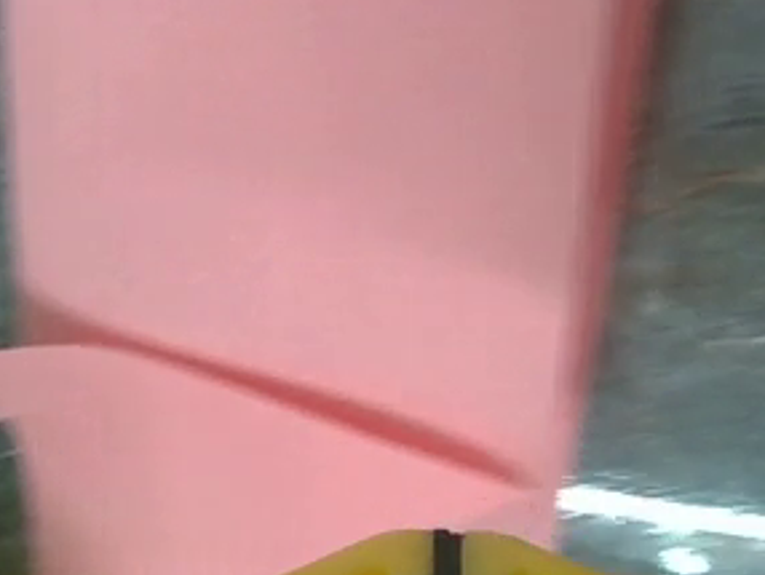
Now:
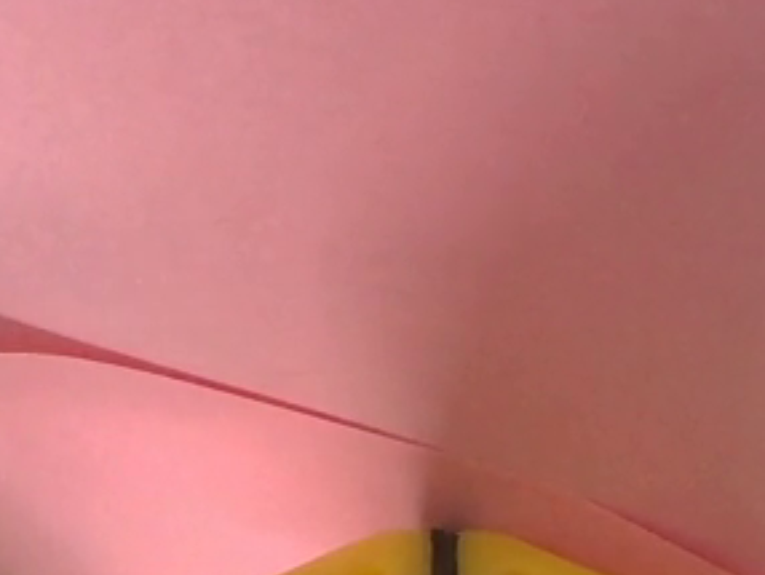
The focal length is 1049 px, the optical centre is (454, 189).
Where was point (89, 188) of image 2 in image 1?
[156, 247]
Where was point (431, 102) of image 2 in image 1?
[346, 191]
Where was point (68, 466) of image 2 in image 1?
[127, 431]
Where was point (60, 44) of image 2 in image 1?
[145, 163]
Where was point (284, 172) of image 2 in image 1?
[269, 232]
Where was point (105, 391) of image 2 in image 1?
[156, 376]
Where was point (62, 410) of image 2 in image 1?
[127, 391]
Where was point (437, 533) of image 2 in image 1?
on the gripper
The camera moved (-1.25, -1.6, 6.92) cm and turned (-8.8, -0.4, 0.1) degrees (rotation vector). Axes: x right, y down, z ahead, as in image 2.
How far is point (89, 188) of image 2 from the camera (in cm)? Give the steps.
In image 1: (156, 247)
Lens distortion: small
Without the rotation = (156, 247) rotated by (8.8, 0.4, -0.1) degrees = (163, 86)
Shift in y = 86 - 188 = -102 px
Pixels from centre = 86 - 189 = -103 px
Depth = (focal length · move down - pixels from centre · move ahead) / shift = (1049 · (-1.6) - (-103) · 6.92) / (-102) = (-1678.4 - (-712.76)) / (-102) = -965.64 / (-102) = 9.5 cm
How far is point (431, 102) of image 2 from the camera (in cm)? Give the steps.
In image 1: (346, 191)
Lens distortion: small
Without the rotation = (346, 191) rotated by (8.8, 0.4, -0.1) degrees = (352, 29)
Shift in x = 352 - 431 = -79 px
Pixels from centre = 352 - 454 = -102 px
Depth = (focal length · move right - pixels from centre · move ahead) / shift = (1049 · (-1.25) - (-102) · 6.92) / (-79) = (-1311.25 - (-705.84)) / (-79) = -605.41 / (-79) = 7.7 cm
